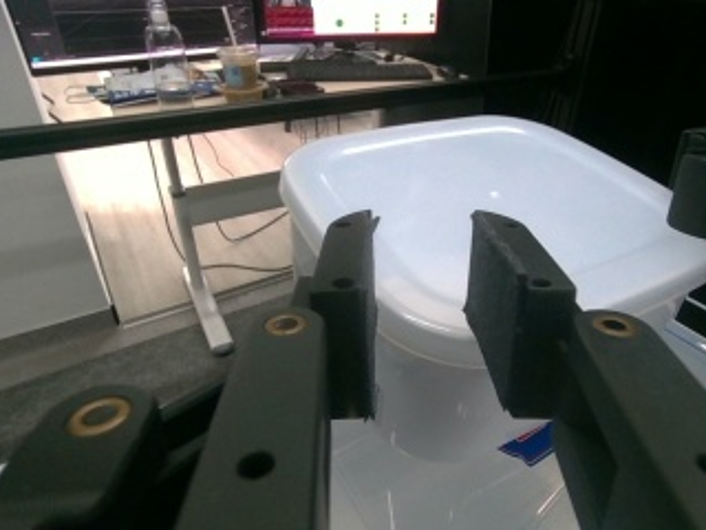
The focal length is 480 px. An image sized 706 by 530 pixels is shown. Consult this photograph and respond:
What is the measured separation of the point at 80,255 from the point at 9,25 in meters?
0.60

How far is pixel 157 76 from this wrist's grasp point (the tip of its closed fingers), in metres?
1.12

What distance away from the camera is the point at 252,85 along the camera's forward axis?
1138 millimetres

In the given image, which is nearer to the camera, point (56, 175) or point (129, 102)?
point (129, 102)

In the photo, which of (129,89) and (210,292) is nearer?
(129,89)

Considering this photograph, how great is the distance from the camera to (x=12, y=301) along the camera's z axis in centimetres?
141.2

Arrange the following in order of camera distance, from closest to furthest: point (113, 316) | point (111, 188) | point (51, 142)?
point (51, 142) → point (113, 316) → point (111, 188)

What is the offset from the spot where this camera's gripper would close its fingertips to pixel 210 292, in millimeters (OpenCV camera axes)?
(-506, 89, 1578)

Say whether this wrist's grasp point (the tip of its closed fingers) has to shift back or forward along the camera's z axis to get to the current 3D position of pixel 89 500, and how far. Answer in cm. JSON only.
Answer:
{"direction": "back", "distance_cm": 6.6}

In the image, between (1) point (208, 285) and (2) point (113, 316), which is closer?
(2) point (113, 316)

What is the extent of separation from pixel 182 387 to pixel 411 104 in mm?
985

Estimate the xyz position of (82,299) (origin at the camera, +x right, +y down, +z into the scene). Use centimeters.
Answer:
(-82.5, 10.5, 152.4)

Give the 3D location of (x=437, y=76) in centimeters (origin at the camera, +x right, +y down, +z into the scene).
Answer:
(26.2, -57.7, 144.1)

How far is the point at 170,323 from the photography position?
160.5 centimetres

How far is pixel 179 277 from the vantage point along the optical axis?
1.83m

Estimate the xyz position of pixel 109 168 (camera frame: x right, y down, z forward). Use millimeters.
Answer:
(-1312, -520, 2675)

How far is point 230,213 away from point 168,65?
2.198 feet

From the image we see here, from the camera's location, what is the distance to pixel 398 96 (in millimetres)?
1076

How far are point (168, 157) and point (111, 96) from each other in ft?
1.10

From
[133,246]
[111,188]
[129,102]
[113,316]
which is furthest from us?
[111,188]

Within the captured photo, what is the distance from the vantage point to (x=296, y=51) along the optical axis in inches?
61.13

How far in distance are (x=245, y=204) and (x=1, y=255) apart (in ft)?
2.28

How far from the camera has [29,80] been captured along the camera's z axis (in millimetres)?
1206

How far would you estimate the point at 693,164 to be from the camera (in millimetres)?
158

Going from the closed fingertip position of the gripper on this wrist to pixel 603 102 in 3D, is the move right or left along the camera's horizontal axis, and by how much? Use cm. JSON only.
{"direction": "right", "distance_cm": 65.9}

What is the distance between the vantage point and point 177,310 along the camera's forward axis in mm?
1664

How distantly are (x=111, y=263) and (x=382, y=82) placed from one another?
125.4cm
